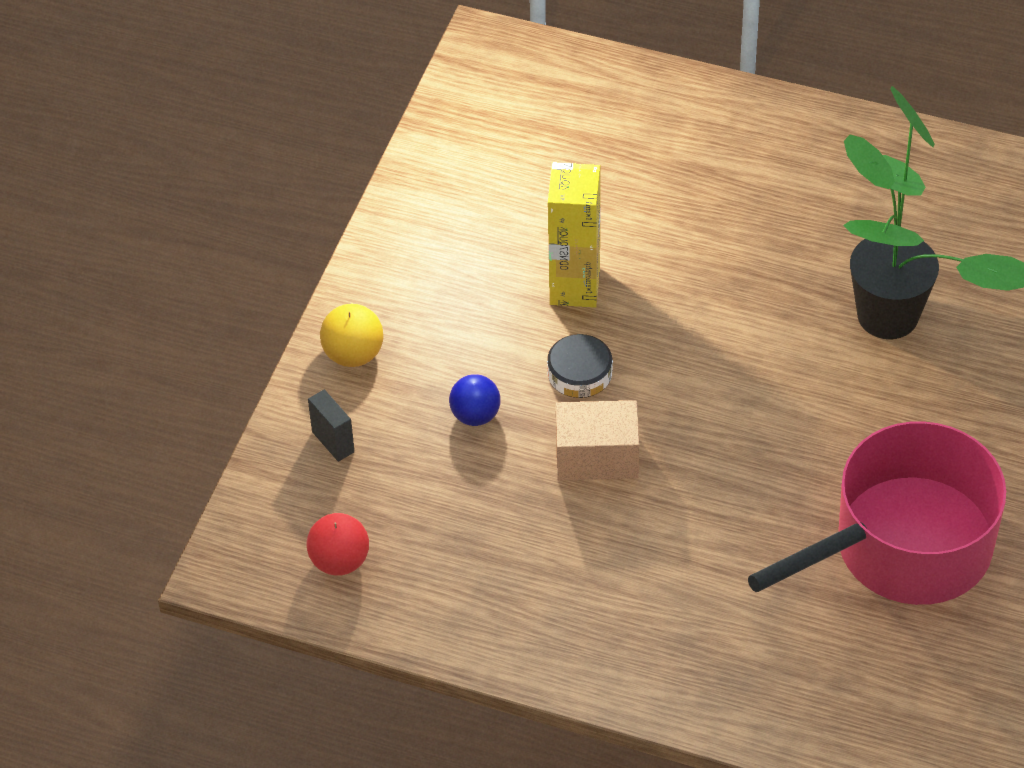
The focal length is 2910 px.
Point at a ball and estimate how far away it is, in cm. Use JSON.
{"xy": [474, 400], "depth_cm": 373.1}
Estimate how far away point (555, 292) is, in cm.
387.9
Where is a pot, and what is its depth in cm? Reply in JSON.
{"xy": [911, 515], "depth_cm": 367.4}
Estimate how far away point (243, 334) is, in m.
4.994
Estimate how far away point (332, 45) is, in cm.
541.0
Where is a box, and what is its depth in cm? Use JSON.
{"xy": [597, 440], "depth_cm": 367.1}
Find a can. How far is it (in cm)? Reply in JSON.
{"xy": [579, 366], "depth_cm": 379.2}
